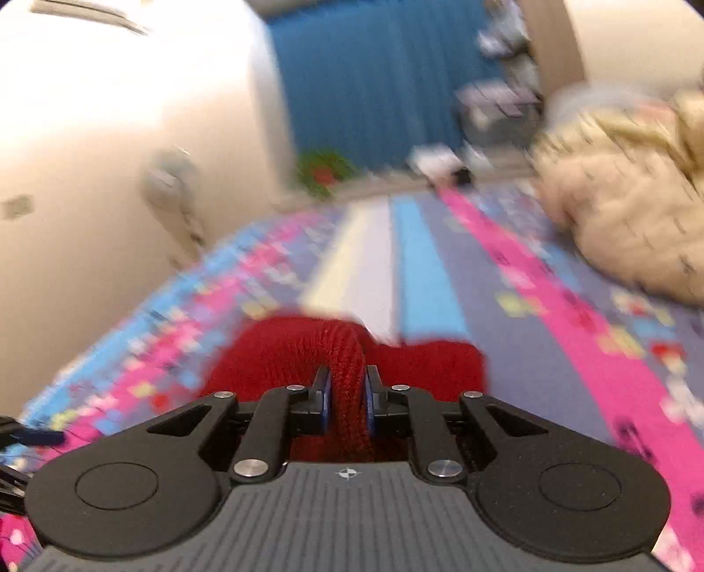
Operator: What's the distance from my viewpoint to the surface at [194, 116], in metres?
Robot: The camera is 1.878 m from the surface at [194, 116].
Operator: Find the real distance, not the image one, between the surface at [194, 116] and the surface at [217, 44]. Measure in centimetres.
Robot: The distance is about 55.5 cm.
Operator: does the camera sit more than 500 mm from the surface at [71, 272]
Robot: yes
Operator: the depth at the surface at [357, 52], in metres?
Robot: 2.123 m.
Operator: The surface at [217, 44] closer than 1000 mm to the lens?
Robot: no
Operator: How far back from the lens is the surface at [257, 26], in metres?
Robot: Its depth is about 1.917 m.
